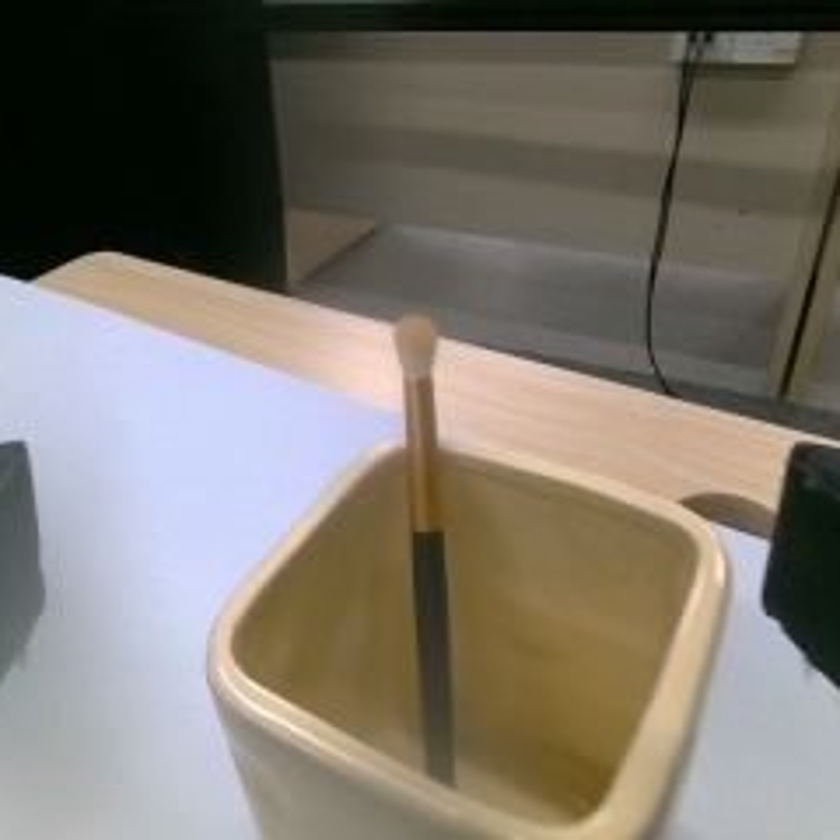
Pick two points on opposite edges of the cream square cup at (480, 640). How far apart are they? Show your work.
True span ≈ 8.8 cm
Edge pixels: (211, 640), (715, 640)
Span in pixels = 715 − 211 = 504 px
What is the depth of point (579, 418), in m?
0.391
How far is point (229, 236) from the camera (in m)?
1.386
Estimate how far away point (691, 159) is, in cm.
123.0
